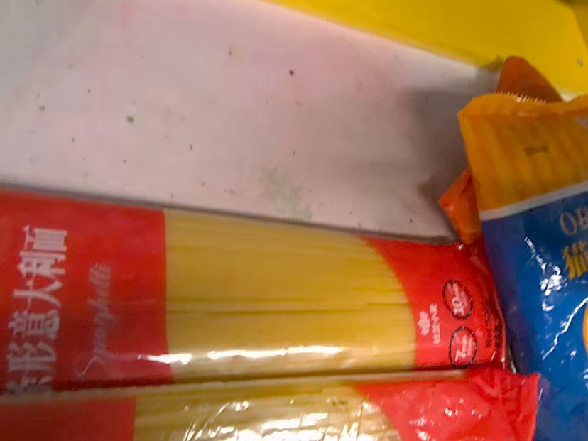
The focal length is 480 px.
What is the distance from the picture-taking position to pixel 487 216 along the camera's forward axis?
240 millimetres

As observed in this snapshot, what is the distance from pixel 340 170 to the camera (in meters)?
0.279

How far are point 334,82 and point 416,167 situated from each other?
7.2cm

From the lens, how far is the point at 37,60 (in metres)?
0.239

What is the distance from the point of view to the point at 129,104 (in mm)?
247

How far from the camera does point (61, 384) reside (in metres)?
0.172

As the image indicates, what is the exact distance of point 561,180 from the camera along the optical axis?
228mm

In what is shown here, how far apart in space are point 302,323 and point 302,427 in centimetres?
3.8

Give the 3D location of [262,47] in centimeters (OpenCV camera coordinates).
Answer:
(-1.4, -9.1, 29.1)

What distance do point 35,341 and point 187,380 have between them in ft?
0.150

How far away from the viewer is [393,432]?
0.180 m

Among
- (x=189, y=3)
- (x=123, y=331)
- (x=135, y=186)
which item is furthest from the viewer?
(x=189, y=3)

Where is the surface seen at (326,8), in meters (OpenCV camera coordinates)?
(0.024, -0.126, 0.315)

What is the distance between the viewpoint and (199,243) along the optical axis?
0.667ft

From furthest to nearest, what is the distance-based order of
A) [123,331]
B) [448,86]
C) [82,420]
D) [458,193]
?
[448,86]
[458,193]
[123,331]
[82,420]

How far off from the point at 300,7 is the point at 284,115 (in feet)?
0.255

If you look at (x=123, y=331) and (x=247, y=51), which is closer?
(x=123, y=331)

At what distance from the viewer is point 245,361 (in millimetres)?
186

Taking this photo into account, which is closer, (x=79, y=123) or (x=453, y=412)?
(x=453, y=412)

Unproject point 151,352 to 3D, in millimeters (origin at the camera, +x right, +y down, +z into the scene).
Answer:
(-45, 43, 182)

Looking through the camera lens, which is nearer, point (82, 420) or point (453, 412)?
point (82, 420)

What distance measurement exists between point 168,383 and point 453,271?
5.54 inches

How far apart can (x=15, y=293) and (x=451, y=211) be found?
7.77 inches
